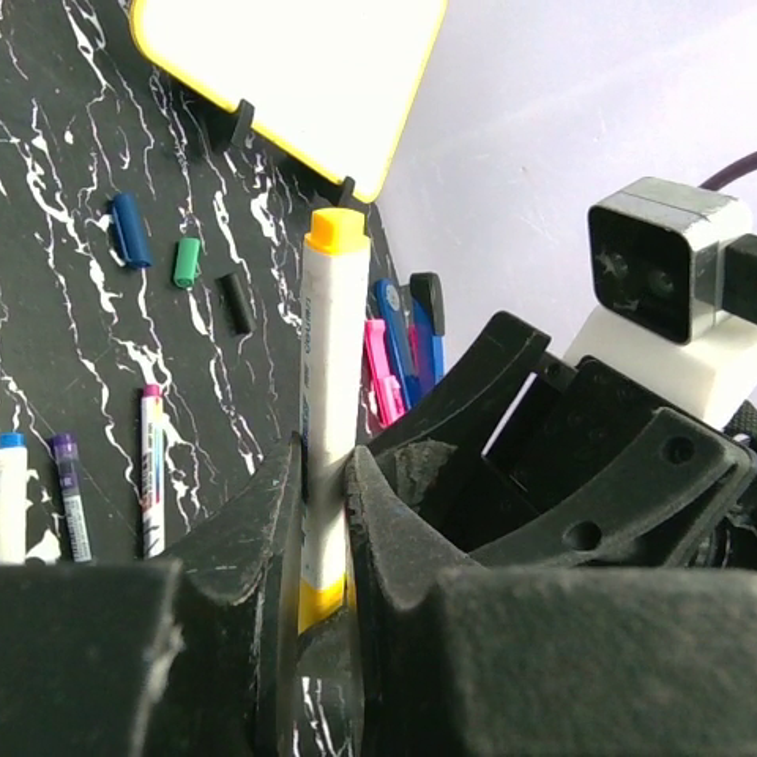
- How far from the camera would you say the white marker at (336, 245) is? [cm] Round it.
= 12
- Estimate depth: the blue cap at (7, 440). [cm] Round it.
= 26
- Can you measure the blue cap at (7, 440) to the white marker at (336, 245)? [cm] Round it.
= 20
